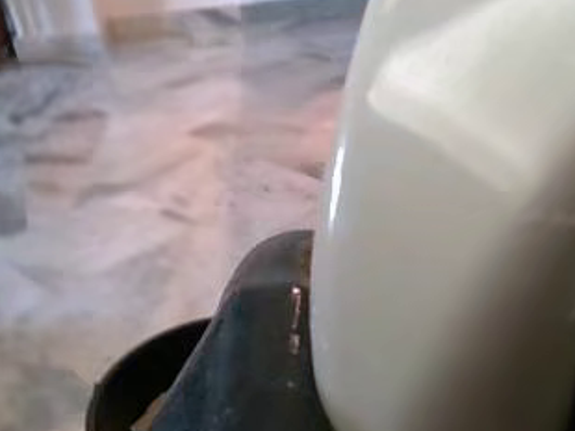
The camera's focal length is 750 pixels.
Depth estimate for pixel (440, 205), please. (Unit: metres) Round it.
approx. 0.09m
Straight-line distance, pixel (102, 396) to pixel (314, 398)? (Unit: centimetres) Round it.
approx. 84cm
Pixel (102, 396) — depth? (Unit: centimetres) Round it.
approx. 86cm
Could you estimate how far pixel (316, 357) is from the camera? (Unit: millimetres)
approx. 69mm
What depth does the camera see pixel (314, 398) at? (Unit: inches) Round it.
approx. 3in
